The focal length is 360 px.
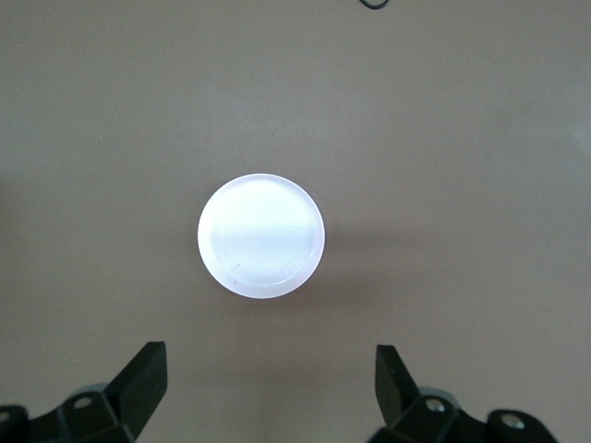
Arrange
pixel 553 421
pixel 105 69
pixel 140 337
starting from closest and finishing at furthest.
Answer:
1. pixel 105 69
2. pixel 140 337
3. pixel 553 421

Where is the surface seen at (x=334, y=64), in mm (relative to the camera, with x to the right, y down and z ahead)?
(53, -229, 513)

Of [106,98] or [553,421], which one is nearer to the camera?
[106,98]

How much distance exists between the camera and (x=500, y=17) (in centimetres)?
51.2

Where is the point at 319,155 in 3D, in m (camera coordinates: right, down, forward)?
(0.031, -0.100, 0.528)

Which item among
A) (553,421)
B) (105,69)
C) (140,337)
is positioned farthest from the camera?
(553,421)

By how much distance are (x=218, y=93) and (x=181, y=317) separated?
13.35 inches

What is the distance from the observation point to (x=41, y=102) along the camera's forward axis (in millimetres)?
504

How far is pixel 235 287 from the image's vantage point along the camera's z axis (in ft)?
1.753

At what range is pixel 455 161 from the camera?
0.535 m

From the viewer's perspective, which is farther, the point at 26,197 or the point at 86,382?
the point at 86,382

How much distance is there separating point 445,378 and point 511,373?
0.108m

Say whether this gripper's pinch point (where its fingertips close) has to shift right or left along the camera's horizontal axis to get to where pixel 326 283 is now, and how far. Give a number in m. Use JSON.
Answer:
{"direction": "right", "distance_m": 0.055}

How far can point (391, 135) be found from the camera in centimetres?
52.7

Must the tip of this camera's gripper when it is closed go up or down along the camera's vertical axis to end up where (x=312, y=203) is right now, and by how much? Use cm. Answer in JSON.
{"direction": "up", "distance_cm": 8.8}

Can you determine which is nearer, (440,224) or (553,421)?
(440,224)

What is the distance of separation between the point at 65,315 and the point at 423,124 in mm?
613

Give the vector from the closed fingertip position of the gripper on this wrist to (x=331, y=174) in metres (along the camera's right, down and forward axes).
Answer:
(0.060, -0.131, 0.368)

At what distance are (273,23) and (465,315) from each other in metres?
0.527

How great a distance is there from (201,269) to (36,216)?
0.254 meters

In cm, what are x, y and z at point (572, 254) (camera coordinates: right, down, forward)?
(43.4, 4.9, 55.8)

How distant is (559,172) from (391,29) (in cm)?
33.5

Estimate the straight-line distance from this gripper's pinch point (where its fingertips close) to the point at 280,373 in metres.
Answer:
0.438

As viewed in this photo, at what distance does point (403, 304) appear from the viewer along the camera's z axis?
55.8cm

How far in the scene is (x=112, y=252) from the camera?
20.97 inches

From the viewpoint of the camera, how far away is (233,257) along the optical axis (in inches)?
21.08

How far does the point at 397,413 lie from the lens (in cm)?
11.6
